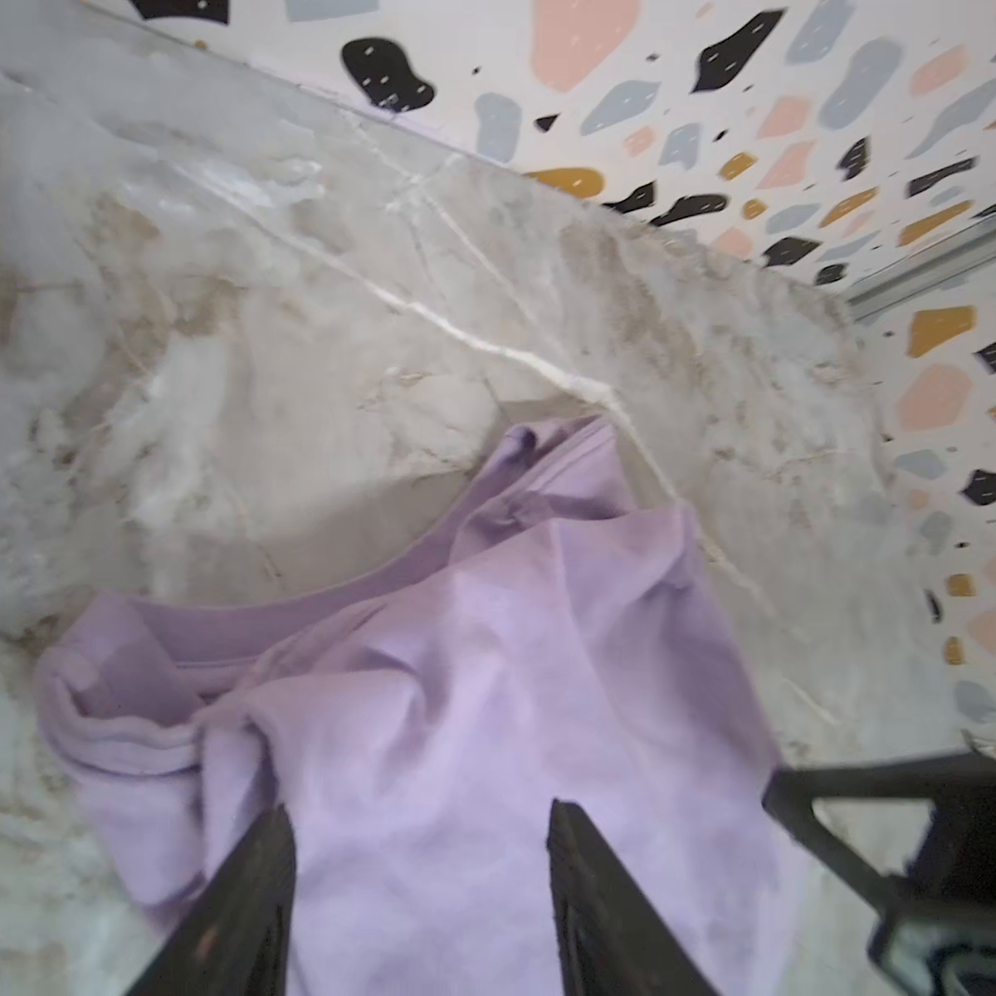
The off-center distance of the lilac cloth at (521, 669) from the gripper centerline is 3.2 centimetres to the right.
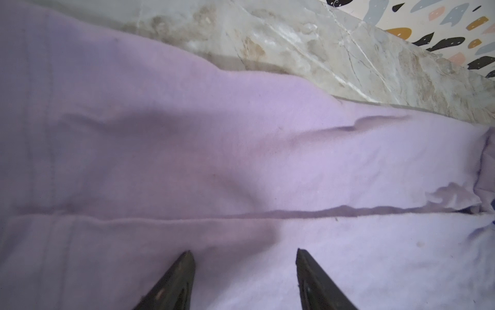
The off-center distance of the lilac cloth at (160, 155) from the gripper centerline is 4.7 centimetres to the left.
